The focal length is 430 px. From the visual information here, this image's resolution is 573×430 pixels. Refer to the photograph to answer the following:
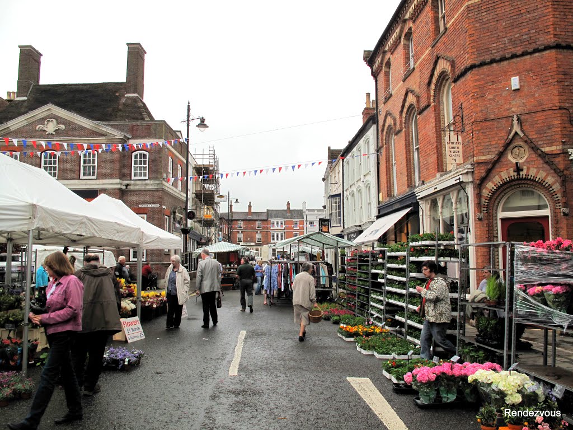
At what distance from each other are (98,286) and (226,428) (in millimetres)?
2627

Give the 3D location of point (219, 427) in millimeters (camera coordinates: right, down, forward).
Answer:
(-708, 2230, 4492)

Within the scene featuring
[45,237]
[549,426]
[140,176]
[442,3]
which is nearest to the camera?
[549,426]

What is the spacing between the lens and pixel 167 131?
2881cm

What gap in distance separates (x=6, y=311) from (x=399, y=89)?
51.5 ft

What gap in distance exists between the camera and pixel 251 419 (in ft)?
15.5

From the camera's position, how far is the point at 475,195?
1156cm

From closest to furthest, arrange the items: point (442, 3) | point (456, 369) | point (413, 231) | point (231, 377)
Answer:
point (456, 369) < point (231, 377) < point (442, 3) < point (413, 231)

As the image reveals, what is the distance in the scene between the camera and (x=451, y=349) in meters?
6.96

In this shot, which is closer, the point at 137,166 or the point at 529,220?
the point at 529,220

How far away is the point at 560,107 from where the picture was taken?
420 inches

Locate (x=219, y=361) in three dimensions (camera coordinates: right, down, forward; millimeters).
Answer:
(-1164, 2526, 7383)

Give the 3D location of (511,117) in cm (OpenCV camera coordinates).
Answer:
(593, -258, 1128)

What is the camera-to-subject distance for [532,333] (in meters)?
10.2

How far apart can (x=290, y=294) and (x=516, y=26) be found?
39.3 feet

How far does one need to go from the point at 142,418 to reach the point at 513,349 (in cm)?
457

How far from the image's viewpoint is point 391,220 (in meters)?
16.4

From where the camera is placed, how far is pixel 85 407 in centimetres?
508

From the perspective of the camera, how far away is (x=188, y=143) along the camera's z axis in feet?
74.3

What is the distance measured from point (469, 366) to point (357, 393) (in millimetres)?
1456

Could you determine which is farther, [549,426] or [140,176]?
[140,176]

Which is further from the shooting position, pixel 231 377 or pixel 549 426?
pixel 231 377

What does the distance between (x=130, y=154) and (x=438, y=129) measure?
67.6 feet
